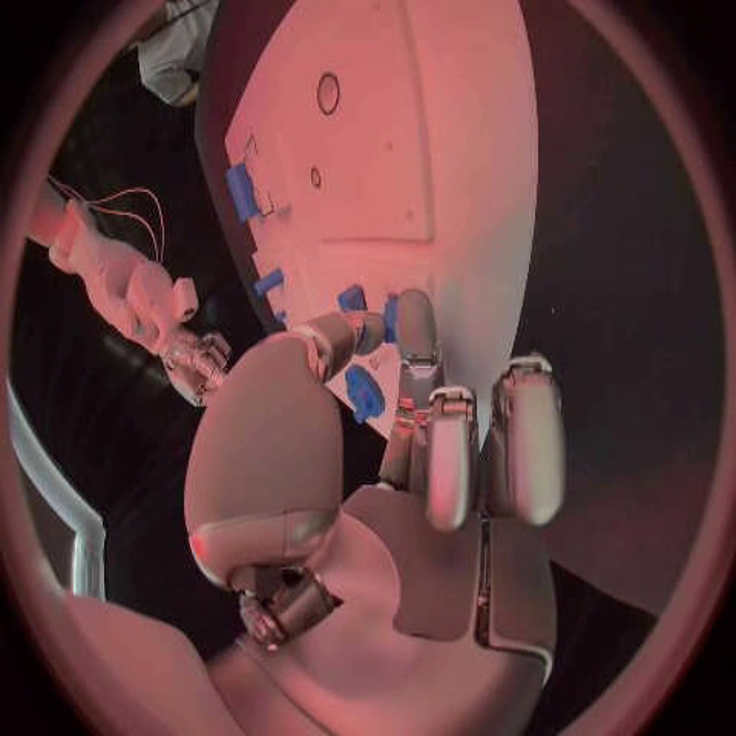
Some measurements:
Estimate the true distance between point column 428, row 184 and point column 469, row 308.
They're about 5.8 centimetres apart.
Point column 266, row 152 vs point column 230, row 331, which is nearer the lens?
Point column 266, row 152 is the nearer one.
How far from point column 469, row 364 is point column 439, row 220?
It's about 7.3 centimetres.
